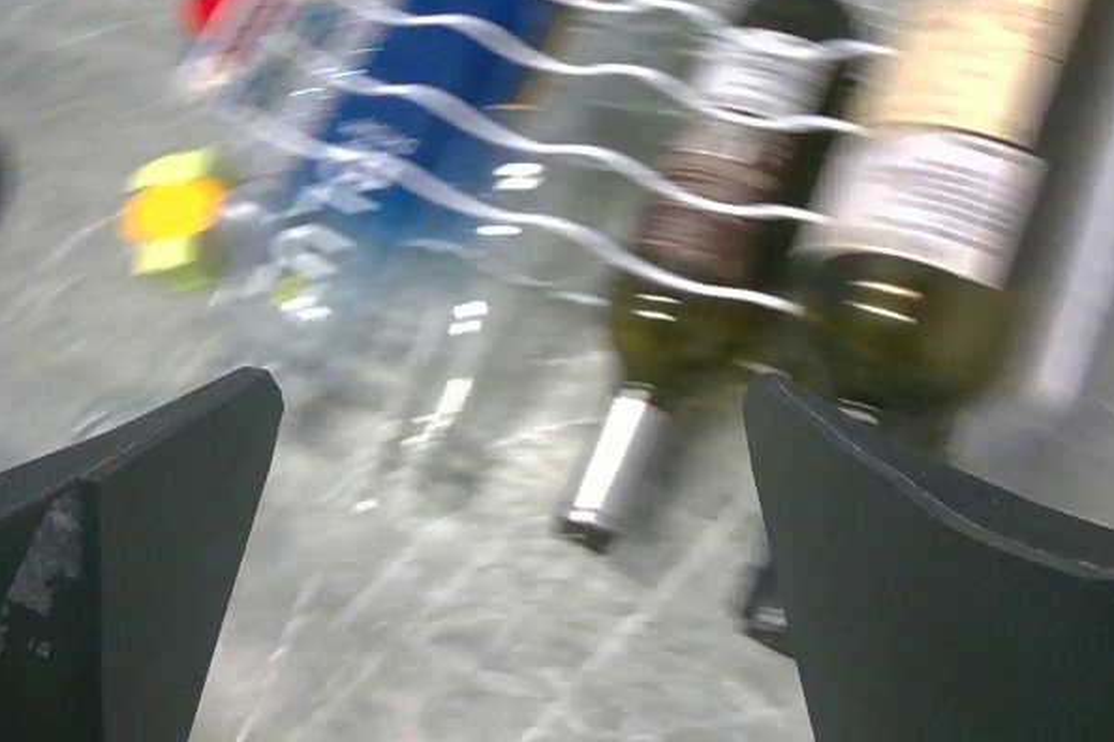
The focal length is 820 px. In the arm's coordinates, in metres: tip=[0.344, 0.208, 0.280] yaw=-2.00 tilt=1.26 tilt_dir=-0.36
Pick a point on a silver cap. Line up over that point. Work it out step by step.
Silver cap: pixel (607, 478)
Spot straight below the gripper: (648, 530)
Error right in the image ≈ -0.013 m
Error up in the image ≈ 0.018 m
Image right, in the arm's axes = (cos(yaw), sin(yaw)) = (cos(-2.00), sin(-2.00)) = (-0.416, -0.909)
Image up, in the arm's axes = (-sin(yaw), cos(yaw)) = (0.909, -0.416)
Move = error right * image right + error up * image up = -0.013 * (-0.416, -0.909) + 0.018 * (0.909, -0.416) = (0.022, 0.004) m
Target = tip + move = (0.344, 0.208) + (0.022, 0.004) = (0.366, 0.212) m
Length of the move = sqrt(0.022^2 + 0.004^2) = 0.022 m
Lined up before moving (within 0.02 m)? 0.022 >= 0.02, so no
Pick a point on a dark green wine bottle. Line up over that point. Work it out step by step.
Dark green wine bottle: pixel (951, 192)
Spot straight below the gripper: (648, 530)
Error right in the image ≈ 0.113 m
Error up in the image ≈ 0.080 m
Image right, in the arm's axes = (cos(yaw), sin(yaw)) = (cos(-2.00), sin(-2.00)) = (-0.416, -0.909)
Image up, in the arm's axes = (-sin(yaw), cos(yaw)) = (0.909, -0.416)
Move = error right * image right + error up * image up = 0.113 * (-0.416, -0.909) + 0.080 * (0.909, -0.416) = (0.026, -0.136) m
Target = tip + move = (0.344, 0.208) + (0.026, -0.136) = (0.370, 0.072) m
Length of the move = sqrt(0.026^2 + (-0.136)^2) = 0.138 m
Lined up before moving (within 0.02 m)? 0.138 >= 0.02, so no
